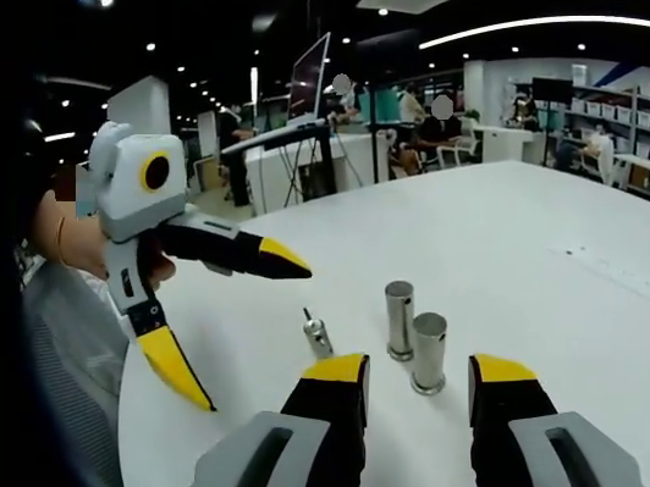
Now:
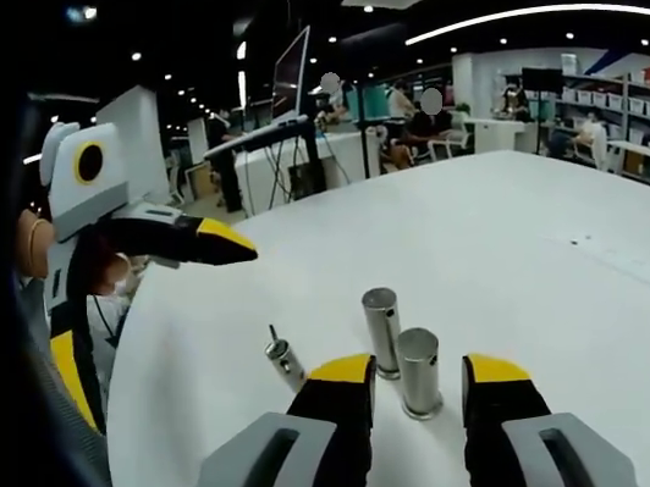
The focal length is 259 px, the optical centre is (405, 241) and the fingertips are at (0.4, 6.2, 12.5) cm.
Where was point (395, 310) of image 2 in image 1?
[411, 299]
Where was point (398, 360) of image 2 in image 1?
[410, 342]
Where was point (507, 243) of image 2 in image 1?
[512, 250]
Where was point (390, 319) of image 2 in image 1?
[407, 306]
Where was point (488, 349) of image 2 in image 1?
[495, 350]
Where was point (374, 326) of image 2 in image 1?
[393, 311]
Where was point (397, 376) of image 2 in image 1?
[409, 357]
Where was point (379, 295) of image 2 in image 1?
[398, 287]
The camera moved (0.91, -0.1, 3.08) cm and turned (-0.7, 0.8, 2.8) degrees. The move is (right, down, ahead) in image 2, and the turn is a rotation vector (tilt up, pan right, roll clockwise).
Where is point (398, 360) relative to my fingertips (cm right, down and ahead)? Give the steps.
Same point in image 1: (410, 342)
Lens distortion: too large to triangulate
Depth by eye ≈ 10.8 cm
Right of the camera ≈ -0.4 cm
Down from the camera ≈ 5.4 cm
From the fingertips = (right, down, depth) - fingertips = (-0.4, 5.4, 10.8) - (0.4, 6.2, 12.5) = (-0.8, -0.8, -1.7) cm
Between the fingers? yes
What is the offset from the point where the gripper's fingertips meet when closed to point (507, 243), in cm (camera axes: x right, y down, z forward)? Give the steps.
Same point in image 1: (512, 250)
Lens distortion: small
With the camera's turn undone = (512, 250) rotated by (0.7, -0.8, -2.8) degrees = (508, 242)
Shift in x = 508 - 507 = 1 px, too small to triangulate
Depth by eye ≈ 29.6 cm
Right of the camera ≈ 12.3 cm
Down from the camera ≈ 0.3 cm
From the fingertips = (right, down, depth) - fingertips = (12.3, 0.3, 29.6) - (0.4, 6.2, 12.5) = (11.9, -5.9, 17.1) cm
Between the fingers? no
